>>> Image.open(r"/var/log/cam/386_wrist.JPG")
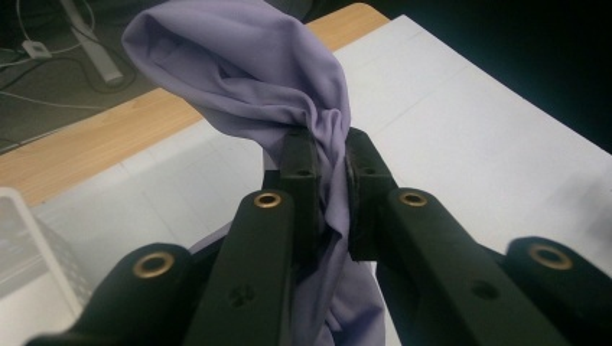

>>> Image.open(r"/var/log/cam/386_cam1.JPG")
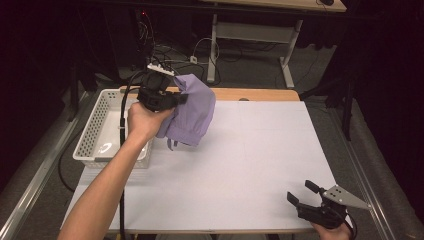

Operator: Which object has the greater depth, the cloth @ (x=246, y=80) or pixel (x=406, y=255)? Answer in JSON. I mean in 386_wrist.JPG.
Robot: {"estimate": "cloth @ (x=246, y=80)"}
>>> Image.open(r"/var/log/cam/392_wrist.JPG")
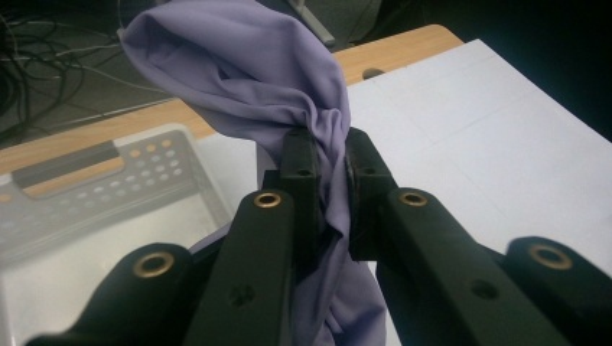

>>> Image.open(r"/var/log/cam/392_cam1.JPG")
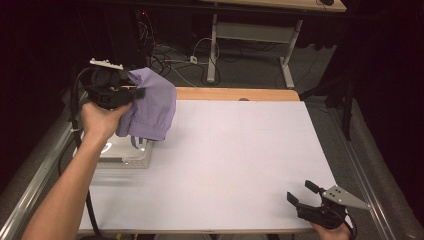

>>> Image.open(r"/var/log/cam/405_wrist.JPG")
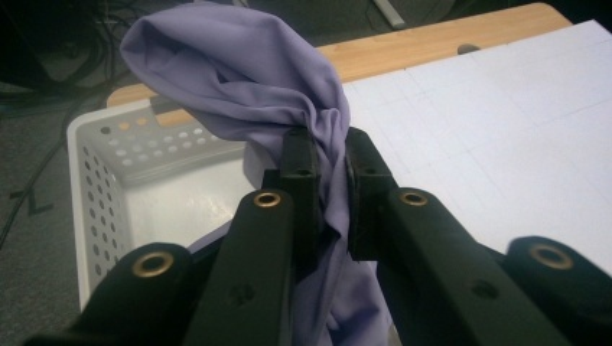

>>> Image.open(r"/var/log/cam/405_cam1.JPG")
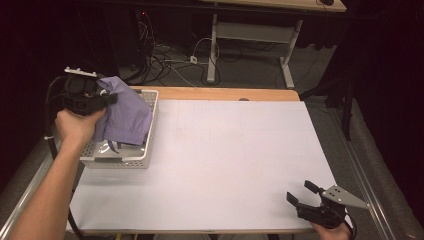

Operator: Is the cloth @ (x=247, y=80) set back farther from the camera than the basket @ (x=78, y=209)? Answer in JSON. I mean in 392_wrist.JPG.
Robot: {"estimate": false}
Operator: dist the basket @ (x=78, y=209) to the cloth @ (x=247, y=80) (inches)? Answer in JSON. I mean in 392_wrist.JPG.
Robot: {"estimate_in": 11.1}
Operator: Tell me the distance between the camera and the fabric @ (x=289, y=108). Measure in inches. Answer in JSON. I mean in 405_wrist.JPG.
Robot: {"estimate_in": 4.6}
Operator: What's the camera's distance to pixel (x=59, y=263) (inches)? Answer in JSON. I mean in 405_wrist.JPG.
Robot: {"estimate_in": 35.8}
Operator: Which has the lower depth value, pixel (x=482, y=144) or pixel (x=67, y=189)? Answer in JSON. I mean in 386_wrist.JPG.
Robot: {"estimate": "pixel (x=67, y=189)"}
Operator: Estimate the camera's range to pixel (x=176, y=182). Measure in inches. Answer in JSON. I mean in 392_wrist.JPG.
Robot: {"estimate_in": 13.8}
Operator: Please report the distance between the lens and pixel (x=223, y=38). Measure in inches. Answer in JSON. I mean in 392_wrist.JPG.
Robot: {"estimate_in": 4.4}
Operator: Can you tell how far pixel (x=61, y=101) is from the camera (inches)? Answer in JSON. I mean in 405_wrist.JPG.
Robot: {"estimate_in": 46.8}
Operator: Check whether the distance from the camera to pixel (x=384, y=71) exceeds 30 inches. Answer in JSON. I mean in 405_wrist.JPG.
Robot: {"estimate": false}
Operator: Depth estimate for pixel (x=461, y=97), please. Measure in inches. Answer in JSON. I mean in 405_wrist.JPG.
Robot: {"estimate_in": 17.2}
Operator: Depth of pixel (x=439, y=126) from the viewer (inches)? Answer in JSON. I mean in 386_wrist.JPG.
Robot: {"estimate_in": 17.3}
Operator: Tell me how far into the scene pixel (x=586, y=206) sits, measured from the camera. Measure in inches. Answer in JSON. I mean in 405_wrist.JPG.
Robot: {"estimate_in": 14.4}
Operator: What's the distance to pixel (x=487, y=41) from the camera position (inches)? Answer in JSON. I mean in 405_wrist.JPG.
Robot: {"estimate_in": 20.9}
